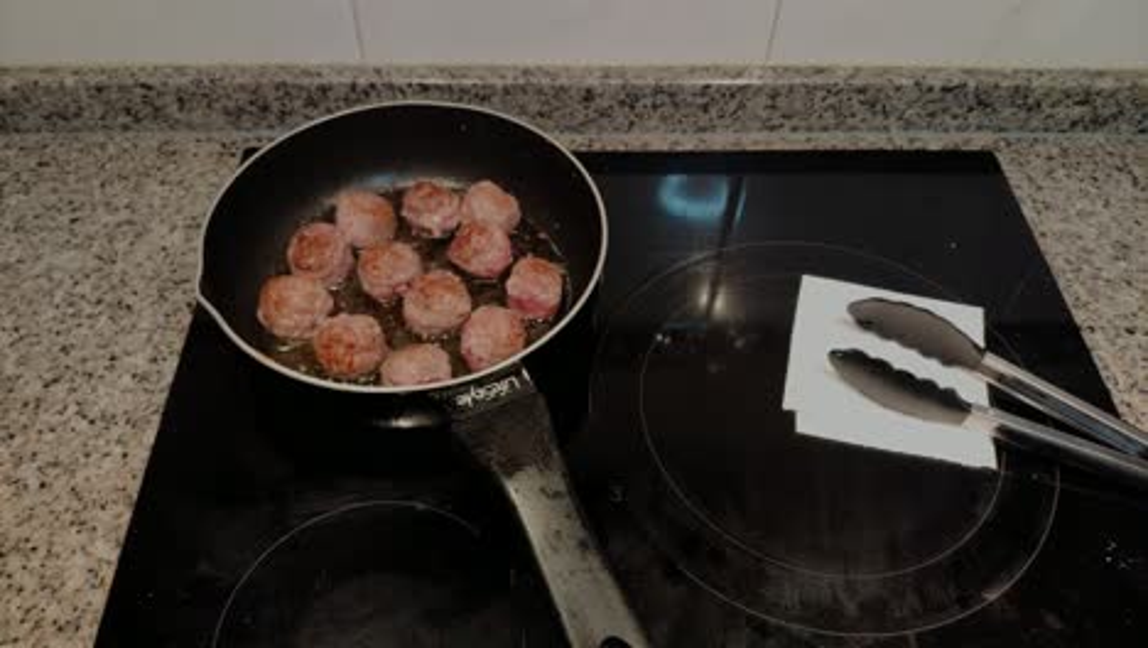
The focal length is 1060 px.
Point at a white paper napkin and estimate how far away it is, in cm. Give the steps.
Location: (859, 411)
Edge pixels: (793, 325), (994, 452)
Apparent size = √((994 - 793)² + (452 - 325)²) = 238 px
Actual size ≈ 13.1 cm
Depth = focal length × actual size / apparent size = 1060 × 13.1 / 238 = 58.3 cm
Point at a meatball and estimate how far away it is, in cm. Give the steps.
Location: (293, 305)
Edge pixels: (258, 308), (332, 303)
Apparent size = √((332 - 258)² + (308 - 303)²) = 74 px
Actual size ≈ 4.0 cm
Depth = focal length × actual size / apparent size = 1060 × 4.0 / 74 = 57.3 cm
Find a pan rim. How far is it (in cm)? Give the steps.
Location: (428, 386)
Edge pixels: (197, 283), (609, 229)
Apparent size = √((609 - 197)² + (283 - 229)²) = 416 px
Actual size ≈ 20.2 cm
Depth = focal length × actual size / apparent size = 1060 × 20.2 / 416 = 51.5 cm
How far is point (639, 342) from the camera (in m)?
0.60
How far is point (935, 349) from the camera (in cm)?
59.2
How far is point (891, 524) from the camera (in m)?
0.54
